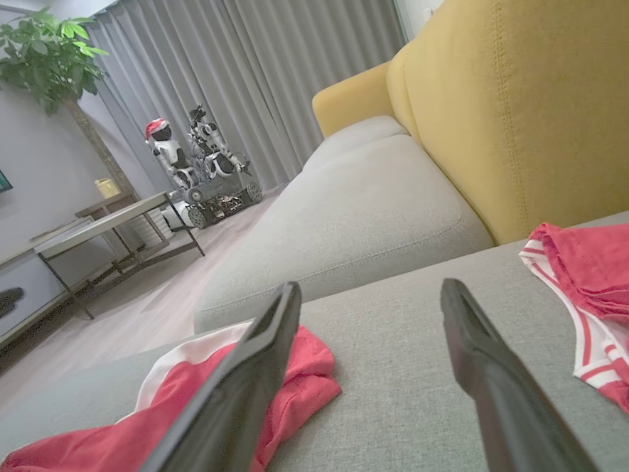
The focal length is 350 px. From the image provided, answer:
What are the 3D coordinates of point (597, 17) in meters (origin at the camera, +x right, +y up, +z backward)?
(0.299, 0.236, -0.341)

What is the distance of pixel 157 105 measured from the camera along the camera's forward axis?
3781mm

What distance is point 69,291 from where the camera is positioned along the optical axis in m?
2.189

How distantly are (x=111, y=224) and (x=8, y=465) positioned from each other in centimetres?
206.1

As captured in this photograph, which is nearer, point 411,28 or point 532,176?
point 532,176

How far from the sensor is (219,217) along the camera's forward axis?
336.7 cm

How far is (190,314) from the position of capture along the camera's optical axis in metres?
1.573

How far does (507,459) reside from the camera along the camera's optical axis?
55 mm

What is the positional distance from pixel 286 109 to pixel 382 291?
3518mm

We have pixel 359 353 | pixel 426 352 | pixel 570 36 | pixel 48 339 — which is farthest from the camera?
pixel 48 339

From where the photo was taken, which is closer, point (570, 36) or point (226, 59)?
point (570, 36)

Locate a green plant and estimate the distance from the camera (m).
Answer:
[52,50], 2.902 m

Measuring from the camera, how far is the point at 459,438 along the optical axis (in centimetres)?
17.2

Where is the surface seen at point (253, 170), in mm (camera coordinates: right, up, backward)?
(-618, 675, -3832)

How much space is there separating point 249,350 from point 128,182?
3.681 m

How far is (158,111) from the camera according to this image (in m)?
3.801

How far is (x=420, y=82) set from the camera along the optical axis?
3.023 feet

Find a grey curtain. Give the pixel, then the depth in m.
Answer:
(252,65), 3.531 m

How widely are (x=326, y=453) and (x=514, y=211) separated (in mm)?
419
